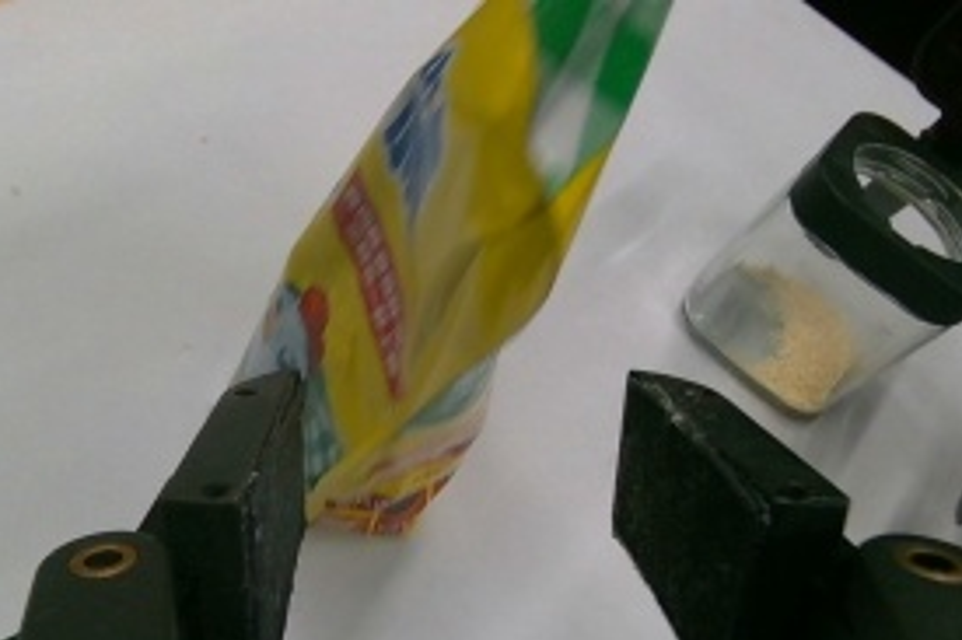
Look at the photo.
Estimate how far from the lens the jar is.
25.2 cm
Width of the jar please.
7.0 cm
